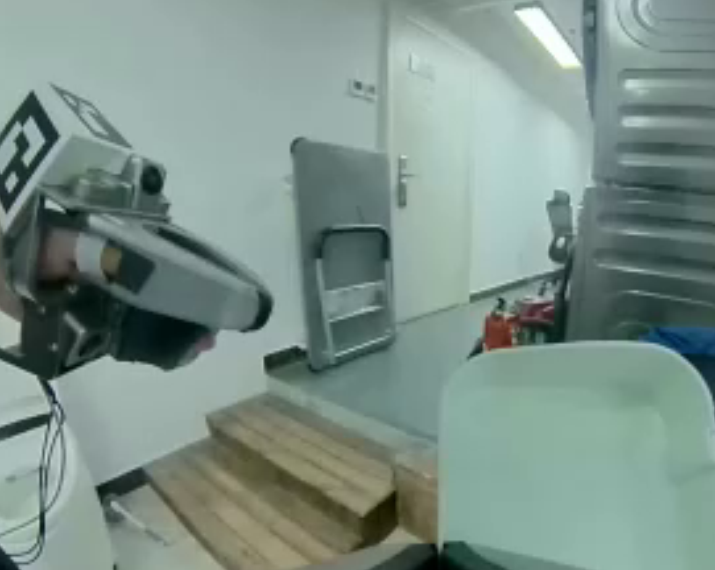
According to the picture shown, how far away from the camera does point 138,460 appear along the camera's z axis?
1621mm

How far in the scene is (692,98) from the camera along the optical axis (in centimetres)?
70.5

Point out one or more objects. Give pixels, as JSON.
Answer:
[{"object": "dish", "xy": [594, 471]}]

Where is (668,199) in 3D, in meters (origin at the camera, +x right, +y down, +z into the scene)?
(0.728, -0.235, 0.778)

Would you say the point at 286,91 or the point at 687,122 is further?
the point at 286,91

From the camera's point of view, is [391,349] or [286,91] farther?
[391,349]

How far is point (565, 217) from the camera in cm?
396.7

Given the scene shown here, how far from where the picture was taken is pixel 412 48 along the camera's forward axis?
2671 mm

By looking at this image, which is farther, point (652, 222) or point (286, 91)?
point (286, 91)

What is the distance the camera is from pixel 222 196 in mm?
1892

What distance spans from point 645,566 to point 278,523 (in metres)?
1.39

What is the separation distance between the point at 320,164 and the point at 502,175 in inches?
97.57

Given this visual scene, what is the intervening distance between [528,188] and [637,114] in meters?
3.72

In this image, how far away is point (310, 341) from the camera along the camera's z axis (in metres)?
2.02

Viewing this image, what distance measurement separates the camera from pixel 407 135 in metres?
2.74

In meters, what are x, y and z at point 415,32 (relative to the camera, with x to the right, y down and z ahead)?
(0.341, -1.802, 2.661)

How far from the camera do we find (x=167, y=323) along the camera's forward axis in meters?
0.26

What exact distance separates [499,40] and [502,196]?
1538mm
